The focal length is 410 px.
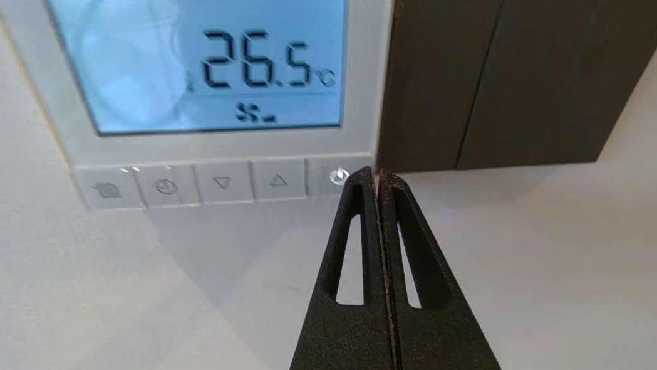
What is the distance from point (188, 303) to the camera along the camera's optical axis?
0.170 m

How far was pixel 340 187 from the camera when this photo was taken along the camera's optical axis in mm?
121

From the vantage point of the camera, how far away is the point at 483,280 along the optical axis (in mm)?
181

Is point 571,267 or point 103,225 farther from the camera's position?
point 571,267

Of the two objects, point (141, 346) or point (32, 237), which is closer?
point (32, 237)

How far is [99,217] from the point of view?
139 millimetres

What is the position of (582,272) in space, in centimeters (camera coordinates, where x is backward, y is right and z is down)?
(-18.8, 12.2, 4.2)

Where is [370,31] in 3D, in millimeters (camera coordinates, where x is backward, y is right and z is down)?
(-94, 10, -35)

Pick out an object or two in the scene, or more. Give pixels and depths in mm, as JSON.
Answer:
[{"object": "power symbol", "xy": [336, 176], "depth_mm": 118}]

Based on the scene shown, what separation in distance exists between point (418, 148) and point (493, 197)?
46 mm

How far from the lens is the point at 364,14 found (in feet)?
0.300

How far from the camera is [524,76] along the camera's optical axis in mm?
112

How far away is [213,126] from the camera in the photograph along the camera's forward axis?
0.106 metres

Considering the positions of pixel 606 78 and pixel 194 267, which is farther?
pixel 194 267

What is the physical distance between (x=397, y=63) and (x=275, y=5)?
34 mm

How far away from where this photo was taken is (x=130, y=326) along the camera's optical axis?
17.4cm

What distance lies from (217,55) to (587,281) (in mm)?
198

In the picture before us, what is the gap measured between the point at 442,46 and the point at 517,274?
0.405ft
